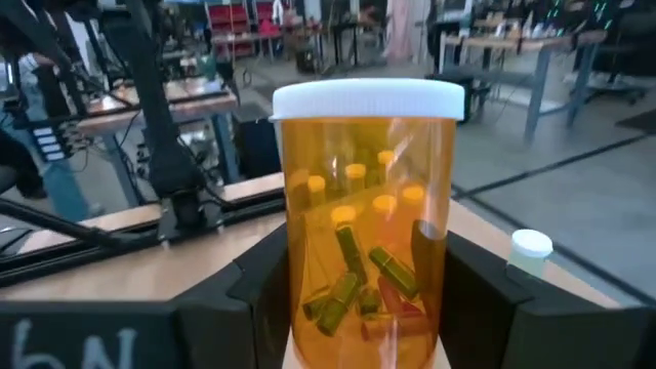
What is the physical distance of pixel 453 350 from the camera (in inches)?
3.09

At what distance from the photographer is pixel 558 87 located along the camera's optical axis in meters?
3.767

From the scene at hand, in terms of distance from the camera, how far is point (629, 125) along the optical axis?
306.7 cm

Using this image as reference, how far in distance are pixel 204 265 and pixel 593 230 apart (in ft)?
6.910

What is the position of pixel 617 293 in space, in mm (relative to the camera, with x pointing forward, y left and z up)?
(1417, -1267, -483)

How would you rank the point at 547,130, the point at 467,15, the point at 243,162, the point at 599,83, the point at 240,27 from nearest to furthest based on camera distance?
the point at 243,162 → the point at 547,130 → the point at 467,15 → the point at 599,83 → the point at 240,27

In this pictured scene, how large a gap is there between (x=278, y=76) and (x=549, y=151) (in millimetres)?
4371

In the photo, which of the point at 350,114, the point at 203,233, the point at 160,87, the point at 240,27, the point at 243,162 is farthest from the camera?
the point at 240,27

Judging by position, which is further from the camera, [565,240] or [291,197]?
[565,240]

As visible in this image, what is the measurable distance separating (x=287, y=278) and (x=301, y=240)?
11 millimetres

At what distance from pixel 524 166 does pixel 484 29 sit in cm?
161.6

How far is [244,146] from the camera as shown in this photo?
2421 mm

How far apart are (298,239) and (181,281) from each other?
1.809 ft

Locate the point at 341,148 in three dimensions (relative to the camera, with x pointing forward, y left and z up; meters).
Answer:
(0.071, -0.003, 0.007)

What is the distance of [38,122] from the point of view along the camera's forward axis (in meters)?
1.713

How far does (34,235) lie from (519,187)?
2544 millimetres

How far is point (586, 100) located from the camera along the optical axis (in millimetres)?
3788

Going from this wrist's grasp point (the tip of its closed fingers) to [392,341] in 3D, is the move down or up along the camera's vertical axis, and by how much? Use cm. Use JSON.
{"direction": "down", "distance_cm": 1.8}

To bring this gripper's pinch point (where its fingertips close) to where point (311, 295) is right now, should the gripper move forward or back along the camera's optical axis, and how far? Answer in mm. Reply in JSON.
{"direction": "back", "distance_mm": 32}

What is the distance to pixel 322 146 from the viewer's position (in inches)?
2.84

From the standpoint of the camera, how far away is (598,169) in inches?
94.72

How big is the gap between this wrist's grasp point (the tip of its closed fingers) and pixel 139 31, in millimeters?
606

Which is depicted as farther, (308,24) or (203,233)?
(308,24)

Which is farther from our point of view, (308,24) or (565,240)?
(308,24)

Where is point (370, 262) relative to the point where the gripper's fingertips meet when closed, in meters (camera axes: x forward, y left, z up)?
(-0.036, 0.001, 0.001)

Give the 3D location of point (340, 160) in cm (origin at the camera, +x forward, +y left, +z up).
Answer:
(7.1, -0.3, 0.5)

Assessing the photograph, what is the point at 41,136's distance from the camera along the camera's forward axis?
68.81 inches
